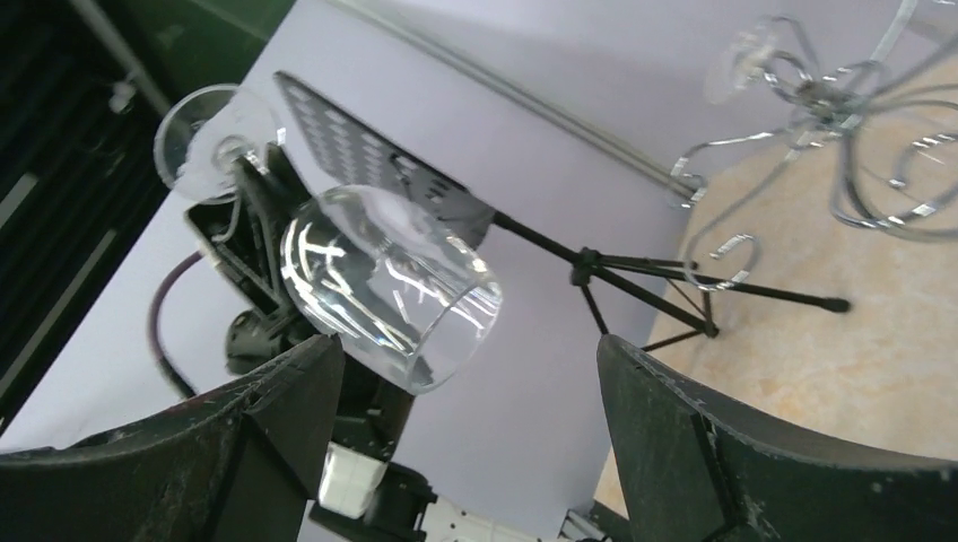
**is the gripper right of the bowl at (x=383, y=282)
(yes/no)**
Yes.

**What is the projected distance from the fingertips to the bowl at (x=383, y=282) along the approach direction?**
33mm.

